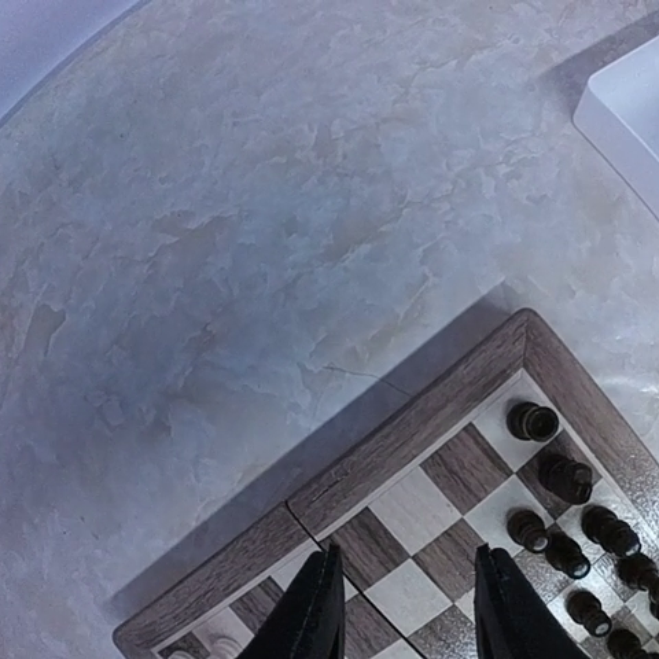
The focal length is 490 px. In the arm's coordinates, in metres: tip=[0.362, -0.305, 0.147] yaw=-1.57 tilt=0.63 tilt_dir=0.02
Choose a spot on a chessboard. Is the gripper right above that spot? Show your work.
Chessboard: at (430, 488)
Going straight down, the gripper lands at: (412, 491)
Gap right in the picture ~ 0.008 m
Gap up in the picture ~ 0.001 m
Picture right, in the arm's axes = (cos(yaw), sin(yaw)) = (cos(-1.57), sin(-1.57)) = (0.001, -1.000)
Picture up, in the arm's axes = (-sin(yaw), cos(yaw)) = (1.000, 0.001)
Move = gap right * picture right + gap up * picture up = 0.008 * (0.001, -1.000) + 0.001 * (1.000, 0.001) = (0.001, -0.008) m
New position = tip + move = (0.362, -0.305) + (0.001, -0.008) = (0.363, -0.313) m
Length of the move = sqrt(0.001**2 + (-0.008)**2) = 0.008 m
Lined up (within 0.02 m)? 0.008 < 0.02, so yes
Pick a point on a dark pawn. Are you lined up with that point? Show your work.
Dark pawn: at (585, 607)
Going straight down, the gripper lands at: (412, 491)
Gap right in the picture ~ 0.077 m
Gap up in the picture ~ -0.059 m
Picture right, in the arm's axes = (cos(yaw), sin(yaw)) = (cos(-1.57), sin(-1.57)) = (0.001, -1.000)
Picture up, in the arm's axes = (-sin(yaw), cos(yaw)) = (1.000, 0.001)
Move = gap right * picture right + gap up * picture up = 0.077 * (0.001, -1.000) + (-0.059) * (1.000, 0.001) = (-0.059, -0.077) m
New position = tip + move = (0.362, -0.305) + (-0.059, -0.077) = (0.303, -0.382) m
Length of the move = sqrt((-0.059)**2 + (-0.077)**2) = 0.097 m
Lined up (within 0.02 m)? 0.097 >= 0.02, so no
